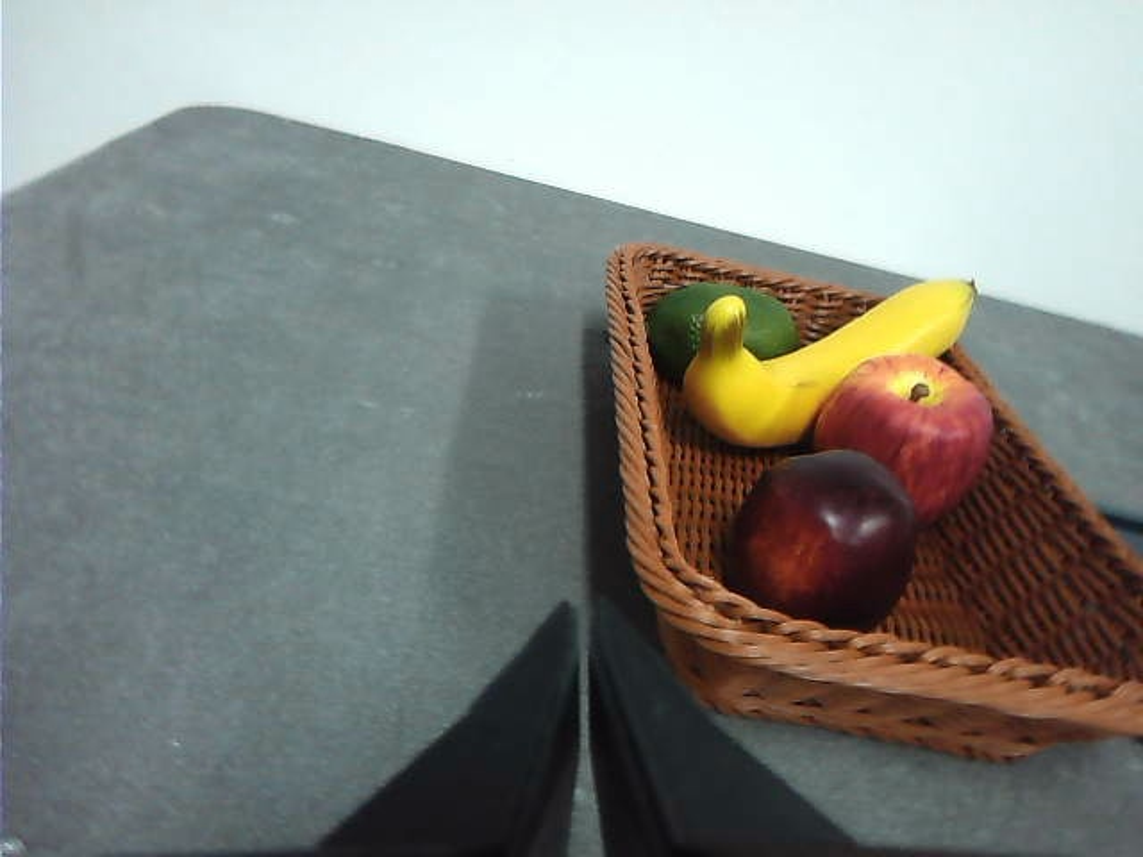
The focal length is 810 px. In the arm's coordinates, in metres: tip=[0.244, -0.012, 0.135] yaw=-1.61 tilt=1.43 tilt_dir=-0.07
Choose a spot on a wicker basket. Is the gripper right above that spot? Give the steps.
Wicker basket: pixel (715, 625)
Where the gripper would land: below the picture
Error right in the picture ≈ 0.048 m
Error up in the picture ≈ 0.070 m
Picture right, in the arm's axes = (cos(yaw), sin(yaw)) = (cos(-1.61), sin(-1.61)) = (-0.039, -0.999)
Picture up, in the arm's axes = (-sin(yaw), cos(yaw)) = (0.999, -0.039)
Move = error right * picture right + error up * picture up = 0.048 * (-0.039, -0.999) + 0.070 * (0.999, -0.039) = (0.068, -0.051) m
Target = tip + move = (0.244, -0.012) + (0.068, -0.051) = (0.312, -0.063) m
Distance to move = sqrt(0.068^2 + (-0.051)^2) = 0.085 m
Lined up (within 0.02 m)? 0.085 >= 0.02, so no
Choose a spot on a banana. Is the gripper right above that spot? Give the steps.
Banana: pixel (813, 366)
Where the gripper would land: below the picture
Error right in the picture ≈ 0.122 m
Error up in the picture ≈ 0.258 m
Picture right, in the arm's axes = (cos(yaw), sin(yaw)) = (cos(-1.61), sin(-1.61)) = (-0.039, -0.999)
Picture up, in the arm's axes = (-sin(yaw), cos(yaw)) = (0.999, -0.039)
Move = error right * picture right + error up * picture up = 0.122 * (-0.039, -0.999) + 0.258 * (0.999, -0.039) = (0.253, -0.132) m
Target = tip + move = (0.244, -0.012) + (0.253, -0.132) = (0.497, -0.144) m
Distance to move = sqrt(0.253^2 + (-0.132)^2) = 0.285 m
Lined up (within 0.02 m)? 0.285 >= 0.02, so no
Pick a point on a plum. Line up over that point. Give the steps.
Plum: pixel (824, 538)
Where the gripper would land: below the picture
Error right in the picture ≈ 0.093 m
Error up in the picture ≈ 0.124 m
Picture right, in the arm's axes = (cos(yaw), sin(yaw)) = (cos(-1.61), sin(-1.61)) = (-0.039, -0.999)
Picture up, in the arm's axes = (-sin(yaw), cos(yaw)) = (0.999, -0.039)
Move = error right * picture right + error up * picture up = 0.093 * (-0.039, -0.999) + 0.124 * (0.999, -0.039) = (0.120, -0.098) m
Target = tip + move = (0.244, -0.012) + (0.120, -0.098) = (0.364, -0.110) m
Distance to move = sqrt(0.120^2 + (-0.098)^2) = 0.155 m
Lined up to begin with (within 0.02 m)? 0.155 >= 0.02, so no
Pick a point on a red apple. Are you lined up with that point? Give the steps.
Red apple: pixel (908, 424)
Where the gripper would land: below the picture
Error right in the picture ≈ 0.142 m
Error up in the picture ≈ 0.194 m
Picture right, in the arm's axes = (cos(yaw), sin(yaw)) = (cos(-1.61), sin(-1.61)) = (-0.039, -0.999)
Picture up, in the arm's axes = (-sin(yaw), cos(yaw)) = (0.999, -0.039)
Move = error right * picture right + error up * picture up = 0.142 * (-0.039, -0.999) + 0.194 * (0.999, -0.039) = (0.188, -0.149) m
Target = tip + move = (0.244, -0.012) + (0.188, -0.149) = (0.432, -0.161) m
Distance to move = sqrt(0.188^2 + (-0.149)^2) = 0.240 m
Lined up (within 0.02 m)? 0.240 >= 0.02, so no
